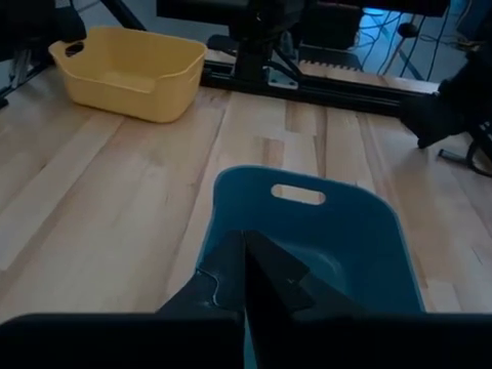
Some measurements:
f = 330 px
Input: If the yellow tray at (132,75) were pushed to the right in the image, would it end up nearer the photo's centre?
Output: yes
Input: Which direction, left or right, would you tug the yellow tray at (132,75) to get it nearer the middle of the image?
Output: right
